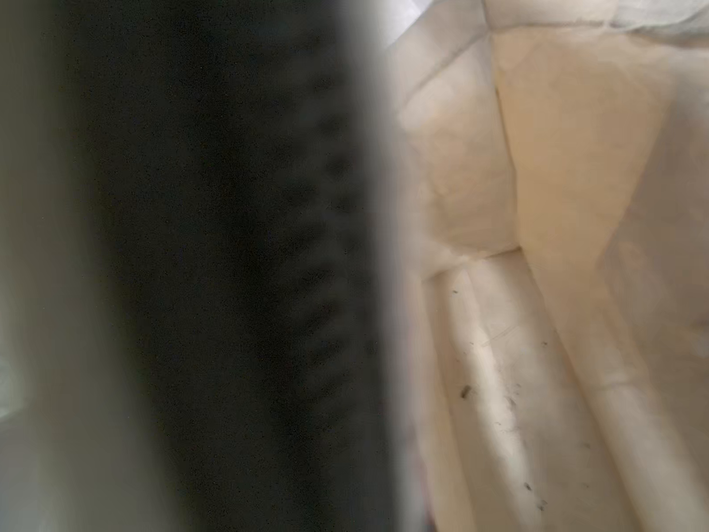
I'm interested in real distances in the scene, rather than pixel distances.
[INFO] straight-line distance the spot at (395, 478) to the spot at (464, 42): 0.177 metres
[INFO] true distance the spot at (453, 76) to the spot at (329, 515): 0.186 metres
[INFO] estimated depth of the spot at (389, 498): 0.067 metres
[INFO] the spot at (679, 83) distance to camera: 0.112 metres
